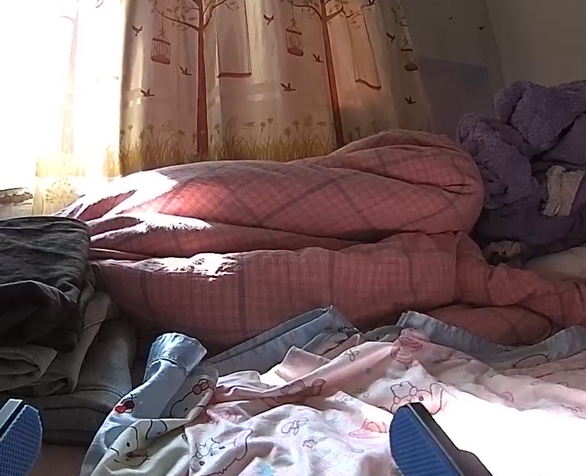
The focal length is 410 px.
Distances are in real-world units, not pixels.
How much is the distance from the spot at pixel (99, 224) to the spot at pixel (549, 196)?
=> 0.706 m
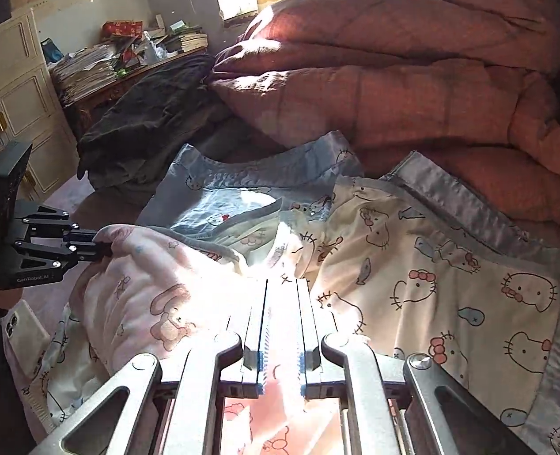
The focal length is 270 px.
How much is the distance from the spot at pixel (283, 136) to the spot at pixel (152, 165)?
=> 0.201 m
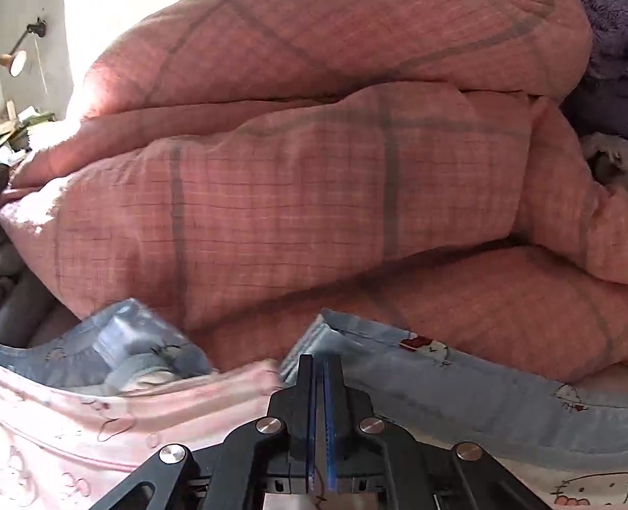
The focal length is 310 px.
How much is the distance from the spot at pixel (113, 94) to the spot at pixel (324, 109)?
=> 0.209 m
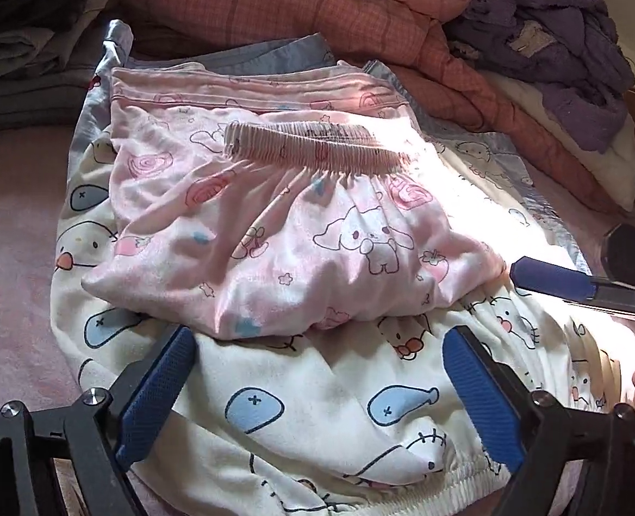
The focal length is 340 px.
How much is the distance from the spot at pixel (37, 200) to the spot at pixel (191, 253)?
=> 0.118 m
